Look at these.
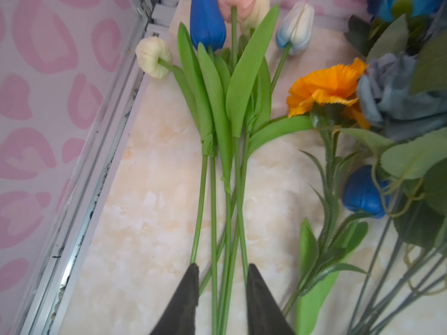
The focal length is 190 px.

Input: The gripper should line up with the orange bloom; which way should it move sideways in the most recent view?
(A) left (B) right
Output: B
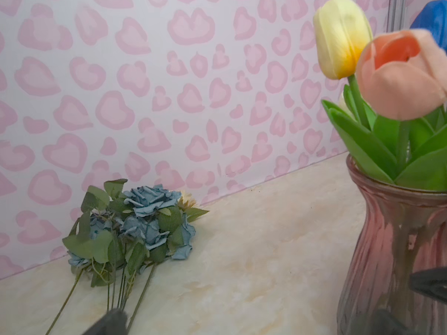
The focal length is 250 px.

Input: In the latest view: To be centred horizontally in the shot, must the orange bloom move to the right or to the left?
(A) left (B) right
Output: A
